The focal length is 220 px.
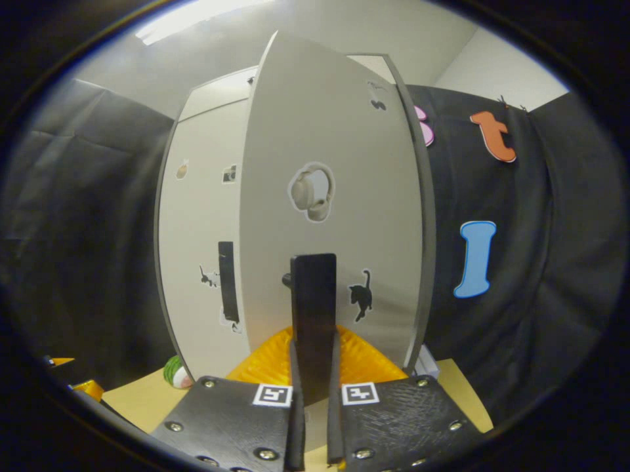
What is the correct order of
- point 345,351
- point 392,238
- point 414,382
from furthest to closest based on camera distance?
point 392,238 > point 345,351 > point 414,382

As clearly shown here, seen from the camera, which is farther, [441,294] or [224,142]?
[441,294]

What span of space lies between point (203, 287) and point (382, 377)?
0.372 m

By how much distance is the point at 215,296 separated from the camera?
34.9cm

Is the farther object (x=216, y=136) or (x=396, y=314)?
(x=216, y=136)

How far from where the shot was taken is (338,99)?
0.202 meters

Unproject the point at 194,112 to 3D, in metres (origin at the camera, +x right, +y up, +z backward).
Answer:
(-0.292, 0.344, -0.368)

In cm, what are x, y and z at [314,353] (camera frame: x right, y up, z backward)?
(-0.1, -8.4, -11.4)

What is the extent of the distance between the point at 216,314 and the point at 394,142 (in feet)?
1.459

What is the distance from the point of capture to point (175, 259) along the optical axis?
14.47 inches

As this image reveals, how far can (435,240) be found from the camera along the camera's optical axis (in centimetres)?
26.7

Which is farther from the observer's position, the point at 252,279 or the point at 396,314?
the point at 396,314

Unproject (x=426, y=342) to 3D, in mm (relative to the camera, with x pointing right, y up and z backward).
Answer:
(450, -486, -667)

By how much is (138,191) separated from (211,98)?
690 millimetres

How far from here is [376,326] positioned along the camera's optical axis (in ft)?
0.782

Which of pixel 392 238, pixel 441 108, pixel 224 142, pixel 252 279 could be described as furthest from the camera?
pixel 441 108

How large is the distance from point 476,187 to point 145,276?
146.4 centimetres

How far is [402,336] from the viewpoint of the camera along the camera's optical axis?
0.874 ft

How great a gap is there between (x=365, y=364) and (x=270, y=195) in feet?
0.483

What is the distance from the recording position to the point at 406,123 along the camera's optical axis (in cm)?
26.9

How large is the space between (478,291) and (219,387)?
0.856 m

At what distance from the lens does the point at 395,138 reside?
0.247 metres

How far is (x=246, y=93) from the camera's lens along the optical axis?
34.0 centimetres
